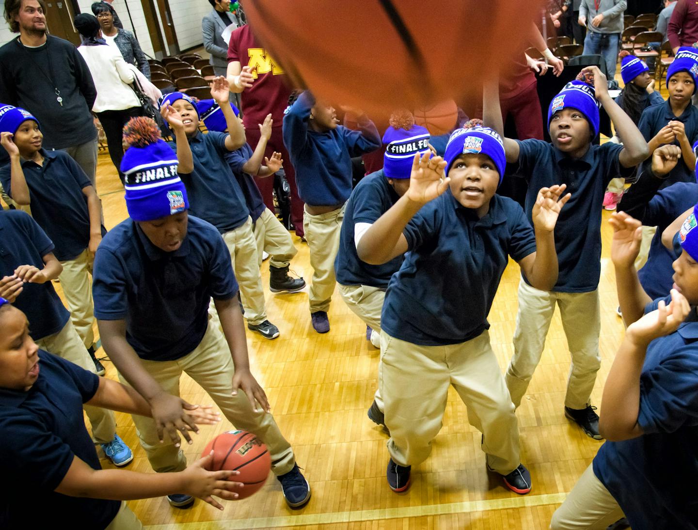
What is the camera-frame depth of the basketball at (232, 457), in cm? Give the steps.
Edge pixels: (212, 438), (263, 486)
Real span across the view ≈ 23.4 cm
Span in pixels = √((263 - 212)² + (486 - 438)²) = 70 px
Focal length ≈ 560 px
Depth = focal length · real span / span in pixels = 560 · 23.4 / 70 = 187.2 cm
